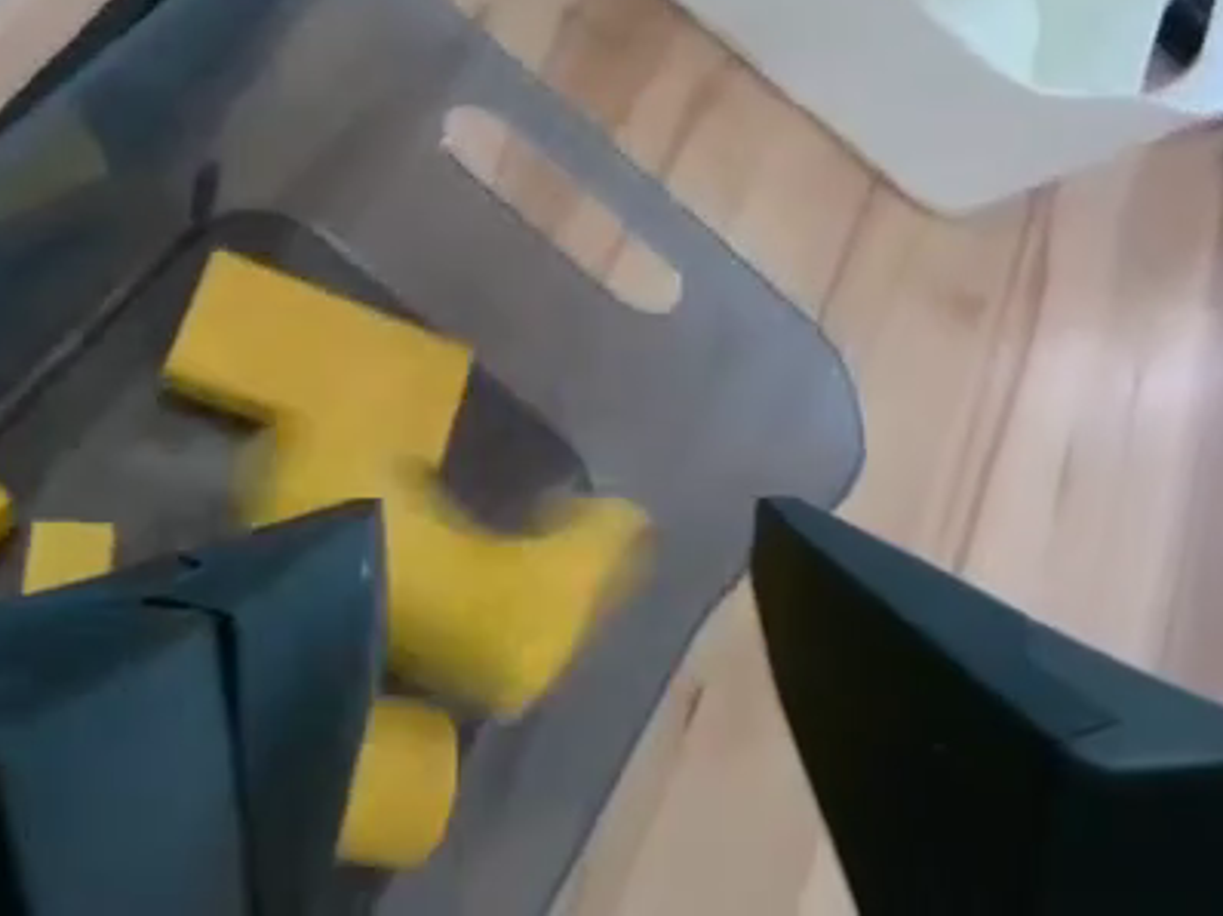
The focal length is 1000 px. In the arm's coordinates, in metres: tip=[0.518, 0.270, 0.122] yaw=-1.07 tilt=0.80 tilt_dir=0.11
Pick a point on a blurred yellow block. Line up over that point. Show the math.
Blurred yellow block: pixel (520, 588)
Where the gripper would land: (333, 650)
Error right in the image ≈ 0.024 m
Error up in the image ≈ 0.009 m
Image right, in the arm's axes = (cos(yaw), sin(yaw)) = (cos(-1.07), sin(-1.07)) = (0.480, -0.877)
Image up, in the arm's axes = (-sin(yaw), cos(yaw)) = (0.877, 0.480)
Move = error right * image right + error up * image up = 0.024 * (0.480, -0.877) + 0.009 * (0.877, 0.480) = (0.019, -0.017) m
Goal = tip + move = (0.518, 0.270) + (0.019, -0.017) = (0.537, 0.253) m
Length of the move = sqrt(0.019^2 + (-0.017)^2) = 0.025 m
Lined up to begin with (within 0.02 m)? 0.025 >= 0.02, so no
